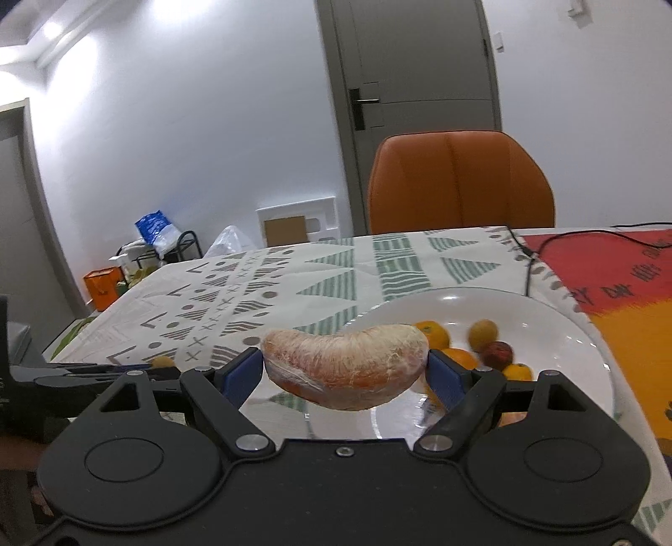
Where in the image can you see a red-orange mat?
(618, 273)

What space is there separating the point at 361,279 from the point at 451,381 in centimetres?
27.5

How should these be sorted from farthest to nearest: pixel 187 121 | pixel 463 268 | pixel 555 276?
1. pixel 187 121
2. pixel 463 268
3. pixel 555 276

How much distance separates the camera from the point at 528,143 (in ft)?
3.77

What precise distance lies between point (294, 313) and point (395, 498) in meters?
0.30

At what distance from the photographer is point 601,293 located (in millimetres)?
274

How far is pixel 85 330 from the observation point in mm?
369

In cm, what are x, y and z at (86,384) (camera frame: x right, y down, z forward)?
(-15.3, 6.3, 12.9)

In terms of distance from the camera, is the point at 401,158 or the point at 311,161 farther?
the point at 311,161

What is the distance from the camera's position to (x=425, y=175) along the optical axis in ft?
2.24

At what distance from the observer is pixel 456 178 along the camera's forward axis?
70.5 cm

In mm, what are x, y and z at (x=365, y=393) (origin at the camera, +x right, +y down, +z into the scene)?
(8, 46, 118)

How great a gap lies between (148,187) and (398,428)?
2.11 meters

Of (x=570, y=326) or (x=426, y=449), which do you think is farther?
(x=570, y=326)

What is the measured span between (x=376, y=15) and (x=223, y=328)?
1.66 metres

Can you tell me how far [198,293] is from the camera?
421 millimetres

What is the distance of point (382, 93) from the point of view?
4.518 ft

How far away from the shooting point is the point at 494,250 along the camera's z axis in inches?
15.30
